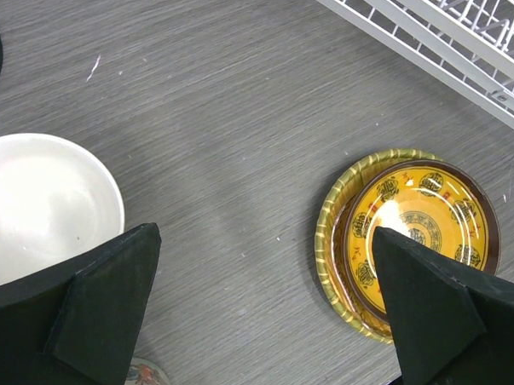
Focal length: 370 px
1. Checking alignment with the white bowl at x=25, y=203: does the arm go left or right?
Compared with the jaws, the white bowl at x=25, y=203 is off to the left.
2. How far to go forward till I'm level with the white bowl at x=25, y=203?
Along where the gripper points, the separation between its tips and the white bowl at x=25, y=203 is 9.0 cm.
